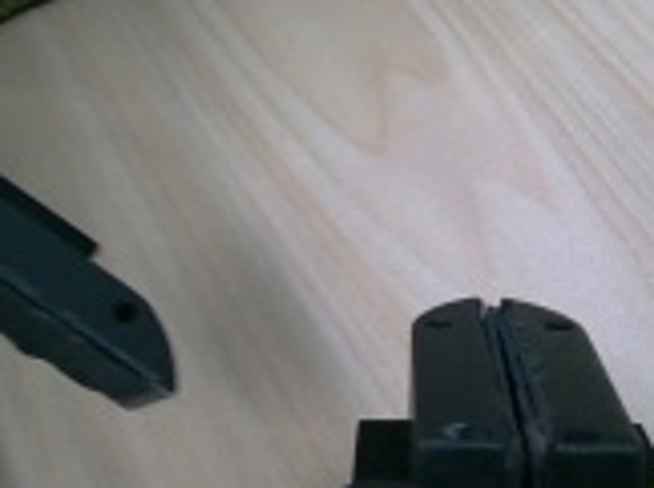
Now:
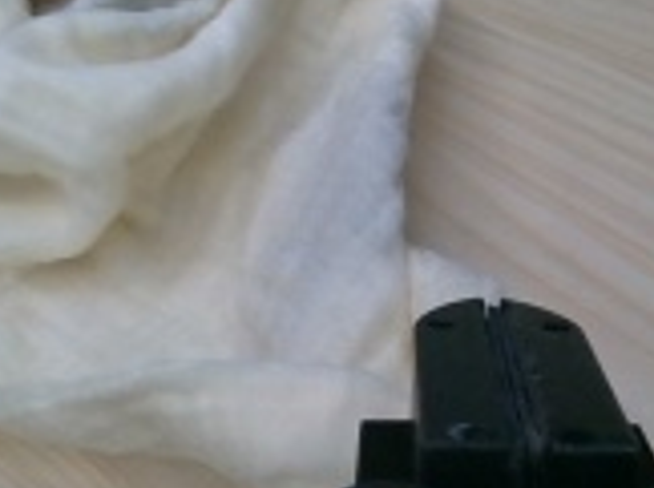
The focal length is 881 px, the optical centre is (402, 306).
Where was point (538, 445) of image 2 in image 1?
on the gripper
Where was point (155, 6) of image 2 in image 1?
out of view
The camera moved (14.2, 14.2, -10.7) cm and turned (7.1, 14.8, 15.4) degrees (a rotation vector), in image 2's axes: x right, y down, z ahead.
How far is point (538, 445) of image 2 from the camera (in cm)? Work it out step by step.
Match in image 1: it moves with the camera, so can't triangulate
Depth by eye ≈ 7.8 cm
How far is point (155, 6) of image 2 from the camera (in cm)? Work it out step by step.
Match in image 1: out of view, so can't triangulate
Depth by eye ≈ 19.9 cm
